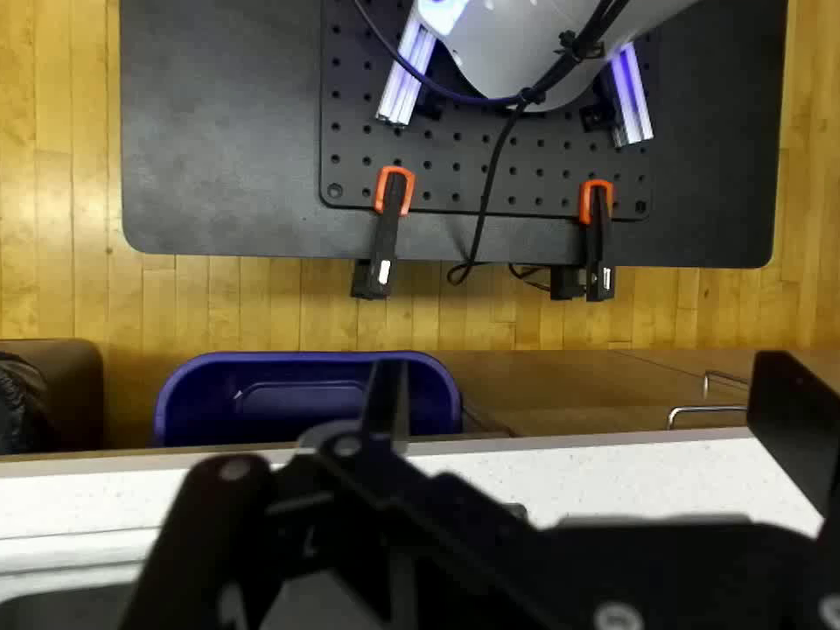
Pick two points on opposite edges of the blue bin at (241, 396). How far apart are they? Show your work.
True span ≈ 36.3 cm
Opposite edges: (157, 401), (455, 388)
Apparent span = √((455 - 157)² + (401 - 388)²) = 298 px
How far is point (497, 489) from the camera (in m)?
0.517
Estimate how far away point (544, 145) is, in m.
0.554
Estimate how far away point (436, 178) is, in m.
0.530
